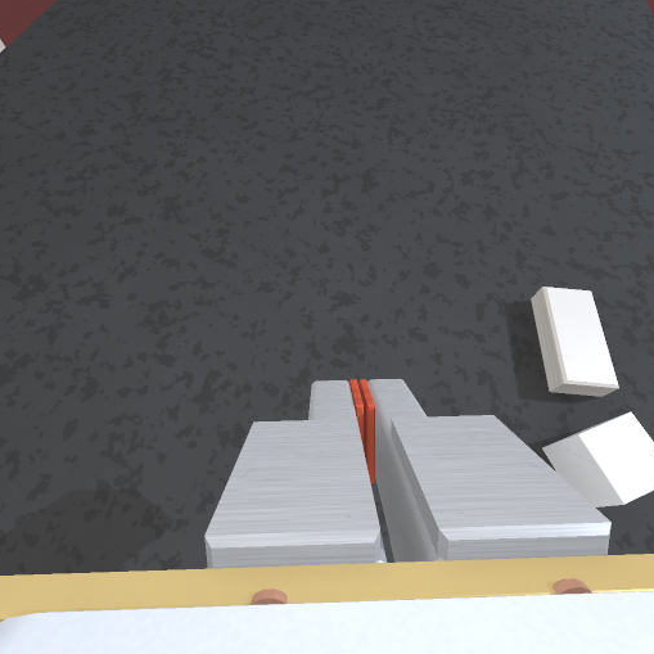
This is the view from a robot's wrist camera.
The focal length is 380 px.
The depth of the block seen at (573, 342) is 20.4 centimetres.
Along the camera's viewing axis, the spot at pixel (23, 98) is 31.2 centimetres out.
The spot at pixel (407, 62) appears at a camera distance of 36.1 centimetres.
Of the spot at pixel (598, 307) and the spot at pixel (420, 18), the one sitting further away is the spot at pixel (420, 18).
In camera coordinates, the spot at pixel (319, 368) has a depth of 20.9 centimetres.
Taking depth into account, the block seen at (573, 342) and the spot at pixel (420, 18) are 38.5 centimetres apart.
